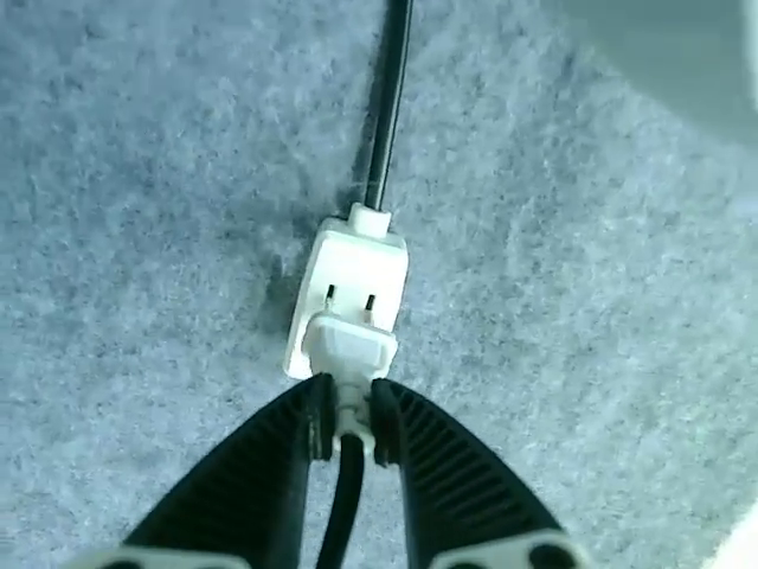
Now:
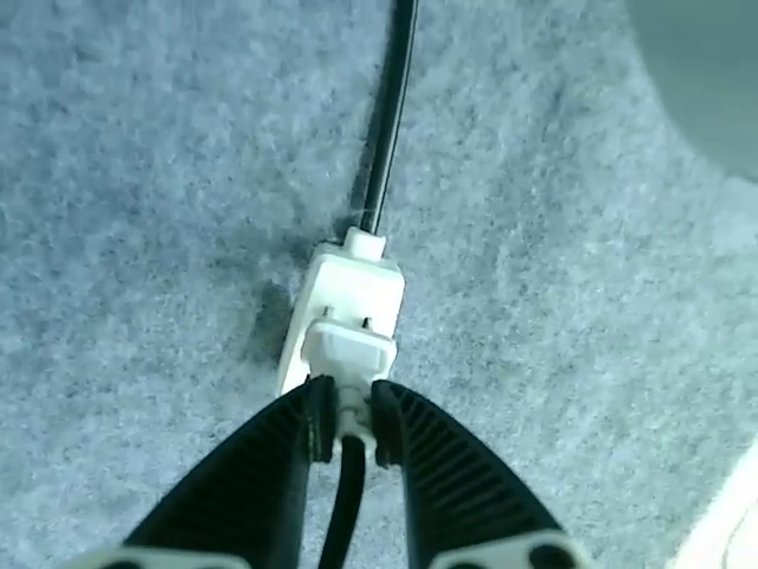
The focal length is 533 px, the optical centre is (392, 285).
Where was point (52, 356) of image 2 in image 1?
[82, 318]
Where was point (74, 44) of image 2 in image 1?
[84, 23]
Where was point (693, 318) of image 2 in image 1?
[730, 302]
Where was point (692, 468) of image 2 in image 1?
[731, 464]
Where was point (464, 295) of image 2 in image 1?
[474, 271]
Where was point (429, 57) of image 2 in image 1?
[430, 25]
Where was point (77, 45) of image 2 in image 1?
[87, 25]
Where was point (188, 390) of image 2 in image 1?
[205, 356]
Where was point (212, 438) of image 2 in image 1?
[230, 402]
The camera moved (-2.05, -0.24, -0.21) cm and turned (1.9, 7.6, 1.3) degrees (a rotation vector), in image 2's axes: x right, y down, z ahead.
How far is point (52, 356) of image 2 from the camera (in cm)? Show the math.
Match in image 1: (82, 318)
Lens distortion: small
Without the rotation = (82, 318) rotated by (-1.9, -7.6, -1.3) degrees = (-21, 348)
Disparity in x = -21 - 52 = -73 px
Pixels from centre = -21 - 392 = -413 px
Depth = (focal length * move right - pixels from centre * move ahead) / disparity = (533 * (-2.05) - (-413) * (-0.21)) / (-73) = (-1092.65 - 86.73) / (-73) = -1179.38 / (-73) = 16.2 cm
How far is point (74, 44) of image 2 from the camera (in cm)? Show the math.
Match in image 1: (84, 23)
Lens distortion: small
Without the rotation = (84, 23) rotated by (-1.9, -7.6, -1.3) degrees = (-19, 30)
Disparity in x = -19 - 74 = -93 px
Pixels from centre = -19 - 392 = -411 px
Depth = (focal length * move right - pixels from centre * move ahead) / disparity = (533 * (-2.05) - (-411) * (-0.21)) / (-93) = (-1092.65 - 86.31) / (-93) = -1178.96 / (-93) = 12.7 cm
